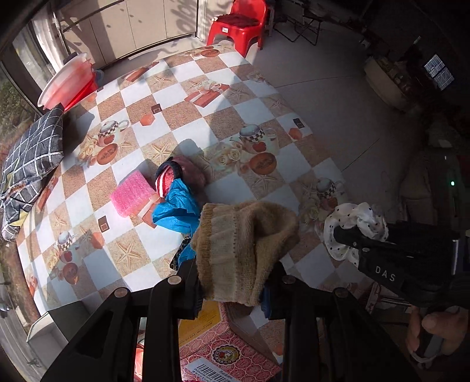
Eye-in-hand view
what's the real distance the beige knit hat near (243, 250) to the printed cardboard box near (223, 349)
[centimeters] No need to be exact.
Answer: 10 cm
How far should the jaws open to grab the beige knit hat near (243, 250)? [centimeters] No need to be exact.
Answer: 5 cm
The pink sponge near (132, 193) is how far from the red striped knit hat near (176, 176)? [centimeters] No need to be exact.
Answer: 8 cm
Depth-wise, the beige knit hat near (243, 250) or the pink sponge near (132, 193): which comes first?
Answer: the beige knit hat
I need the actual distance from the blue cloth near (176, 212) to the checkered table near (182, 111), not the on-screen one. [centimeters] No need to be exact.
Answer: 21 cm
